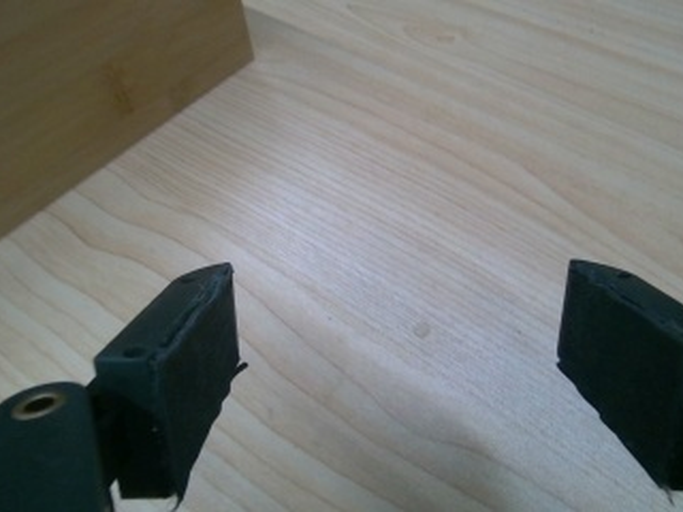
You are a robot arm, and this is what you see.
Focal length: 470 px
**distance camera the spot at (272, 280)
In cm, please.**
Its depth is about 16.0 centimeters.

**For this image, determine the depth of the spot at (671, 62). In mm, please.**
218 millimeters, roughly.

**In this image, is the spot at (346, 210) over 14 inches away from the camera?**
no

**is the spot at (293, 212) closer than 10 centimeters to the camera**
no

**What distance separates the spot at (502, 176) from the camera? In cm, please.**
The depth is 18.2 centimeters.

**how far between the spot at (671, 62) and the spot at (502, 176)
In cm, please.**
~12.0 centimeters

